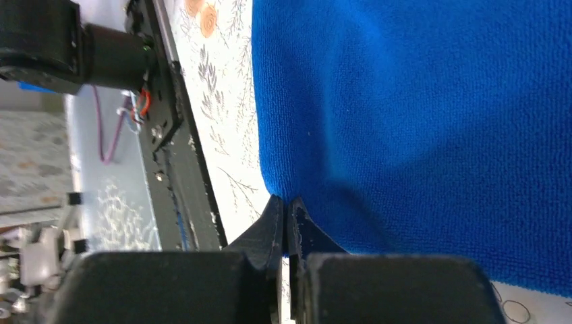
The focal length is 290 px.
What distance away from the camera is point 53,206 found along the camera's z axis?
159.8 cm

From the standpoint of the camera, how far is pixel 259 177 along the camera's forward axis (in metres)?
0.216

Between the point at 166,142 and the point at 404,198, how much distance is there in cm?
26.9

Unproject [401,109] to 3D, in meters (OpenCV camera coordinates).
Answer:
(0.051, -0.025, 0.130)

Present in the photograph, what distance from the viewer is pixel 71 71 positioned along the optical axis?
0.877ft

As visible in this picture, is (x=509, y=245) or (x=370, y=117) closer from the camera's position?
(x=509, y=245)

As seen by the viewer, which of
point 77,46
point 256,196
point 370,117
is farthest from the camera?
point 77,46

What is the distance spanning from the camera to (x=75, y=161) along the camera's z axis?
0.682 m

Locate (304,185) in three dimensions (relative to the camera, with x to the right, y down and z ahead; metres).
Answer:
(0.008, 0.010, 0.144)

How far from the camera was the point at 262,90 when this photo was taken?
5.89 inches

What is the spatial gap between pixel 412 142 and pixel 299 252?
0.078 m

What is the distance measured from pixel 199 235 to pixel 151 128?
0.457 feet

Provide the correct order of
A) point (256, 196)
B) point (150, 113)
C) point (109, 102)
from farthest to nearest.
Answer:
point (109, 102) > point (150, 113) > point (256, 196)

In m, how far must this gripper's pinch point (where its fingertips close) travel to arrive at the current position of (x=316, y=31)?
0.090

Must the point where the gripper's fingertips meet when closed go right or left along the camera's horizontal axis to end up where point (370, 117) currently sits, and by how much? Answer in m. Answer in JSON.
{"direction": "right", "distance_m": 0.040}

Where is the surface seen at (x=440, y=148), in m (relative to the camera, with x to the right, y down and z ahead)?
(0.062, -0.007, 0.118)

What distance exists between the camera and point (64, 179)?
1.679 metres

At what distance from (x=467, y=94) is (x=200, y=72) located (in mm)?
226

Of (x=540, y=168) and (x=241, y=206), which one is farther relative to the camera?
(x=241, y=206)

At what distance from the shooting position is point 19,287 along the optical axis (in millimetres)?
730

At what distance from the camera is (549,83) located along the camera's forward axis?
0.316 ft

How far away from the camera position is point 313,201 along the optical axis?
145 millimetres

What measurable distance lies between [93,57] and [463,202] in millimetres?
332

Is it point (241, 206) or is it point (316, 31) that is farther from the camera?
point (241, 206)

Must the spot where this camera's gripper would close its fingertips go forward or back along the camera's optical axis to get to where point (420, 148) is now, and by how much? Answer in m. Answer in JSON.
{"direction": "back", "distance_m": 0.025}

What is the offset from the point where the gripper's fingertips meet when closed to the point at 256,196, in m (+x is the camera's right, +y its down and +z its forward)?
(-0.023, 0.005, 0.068)

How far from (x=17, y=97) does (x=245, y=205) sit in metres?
2.199
